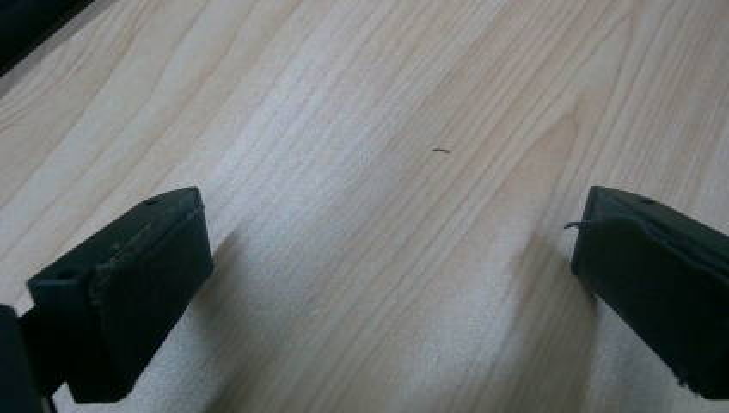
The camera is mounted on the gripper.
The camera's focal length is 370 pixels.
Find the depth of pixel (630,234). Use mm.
around 70 mm
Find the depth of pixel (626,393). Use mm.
around 87 mm
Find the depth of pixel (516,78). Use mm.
around 121 mm
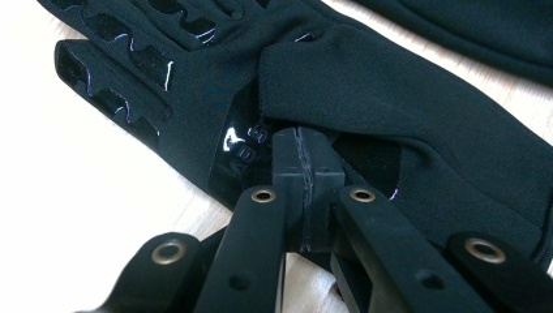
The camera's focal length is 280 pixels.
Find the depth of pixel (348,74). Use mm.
around 125 mm
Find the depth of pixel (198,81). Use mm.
around 111 mm
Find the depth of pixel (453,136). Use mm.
around 115 mm
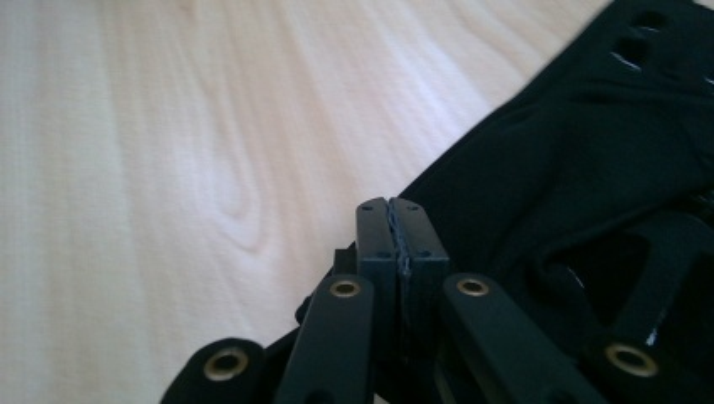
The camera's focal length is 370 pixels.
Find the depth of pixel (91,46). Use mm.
around 156 mm
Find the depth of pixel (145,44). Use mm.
around 156 mm
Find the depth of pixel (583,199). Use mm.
around 108 mm
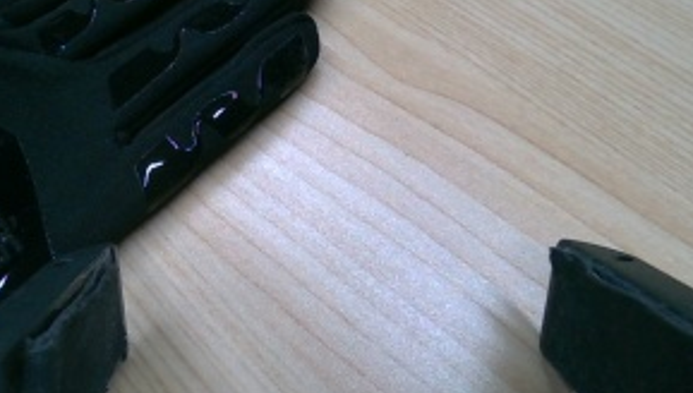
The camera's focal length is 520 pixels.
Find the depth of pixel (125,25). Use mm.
around 127 mm
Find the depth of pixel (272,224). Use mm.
around 115 mm
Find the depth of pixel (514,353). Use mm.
around 106 mm
